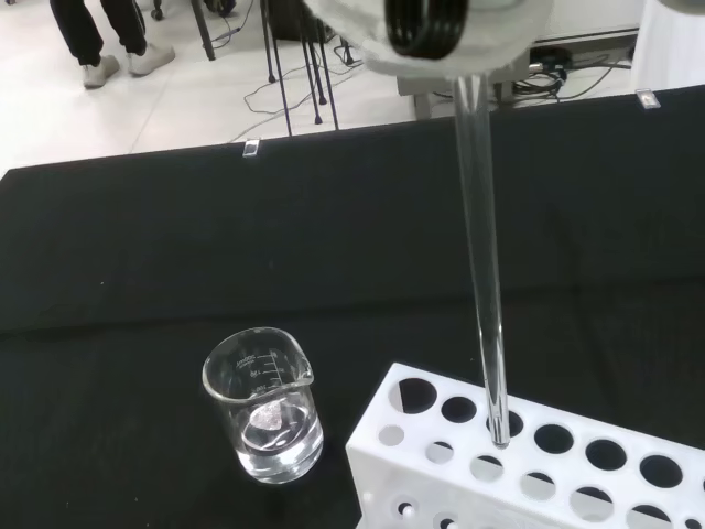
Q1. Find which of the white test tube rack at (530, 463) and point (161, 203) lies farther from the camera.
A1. Point (161, 203)

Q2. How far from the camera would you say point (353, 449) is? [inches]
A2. 16.0 inches

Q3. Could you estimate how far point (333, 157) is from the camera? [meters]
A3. 0.844 meters

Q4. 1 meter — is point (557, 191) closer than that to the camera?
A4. Yep

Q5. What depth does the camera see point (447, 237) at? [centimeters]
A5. 68.8 centimeters

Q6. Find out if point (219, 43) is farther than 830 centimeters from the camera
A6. Nope

